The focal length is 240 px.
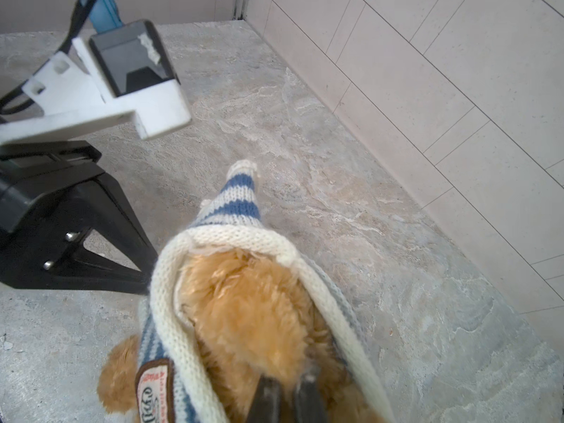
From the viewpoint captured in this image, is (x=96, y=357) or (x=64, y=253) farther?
(x=96, y=357)

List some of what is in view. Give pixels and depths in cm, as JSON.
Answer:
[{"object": "badge", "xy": [154, 392], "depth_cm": 9.5}]

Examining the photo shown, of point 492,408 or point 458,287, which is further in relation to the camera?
point 458,287

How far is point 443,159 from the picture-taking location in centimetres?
53.2

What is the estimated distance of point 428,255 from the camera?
0.508 metres

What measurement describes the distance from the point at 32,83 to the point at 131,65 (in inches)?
1.98

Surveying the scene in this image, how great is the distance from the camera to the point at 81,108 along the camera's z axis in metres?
0.120

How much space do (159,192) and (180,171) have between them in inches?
2.02

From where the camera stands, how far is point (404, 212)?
0.548 m

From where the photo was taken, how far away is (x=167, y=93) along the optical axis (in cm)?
12.7

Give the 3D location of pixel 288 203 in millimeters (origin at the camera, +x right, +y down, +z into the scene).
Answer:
(12, -11, 445)

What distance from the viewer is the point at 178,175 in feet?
1.299

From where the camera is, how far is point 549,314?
499 millimetres

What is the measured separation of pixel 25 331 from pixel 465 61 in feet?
2.423

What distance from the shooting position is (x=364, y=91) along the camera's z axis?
593mm

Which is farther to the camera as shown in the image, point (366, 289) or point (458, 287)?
point (458, 287)

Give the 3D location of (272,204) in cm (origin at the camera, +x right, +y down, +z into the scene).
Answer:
(-1.8, -1.0, 43.3)

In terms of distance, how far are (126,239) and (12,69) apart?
1.525 ft
